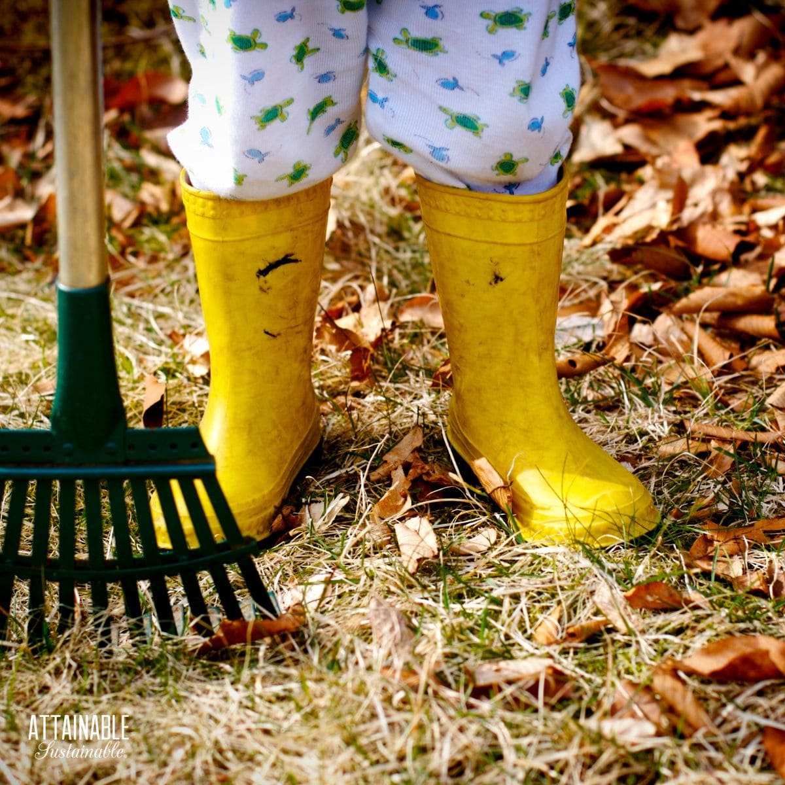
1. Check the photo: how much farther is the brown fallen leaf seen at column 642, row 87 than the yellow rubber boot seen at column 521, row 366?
48 cm
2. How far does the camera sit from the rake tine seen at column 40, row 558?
73 cm
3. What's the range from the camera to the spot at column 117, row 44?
144 cm
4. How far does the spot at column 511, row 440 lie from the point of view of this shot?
81 cm
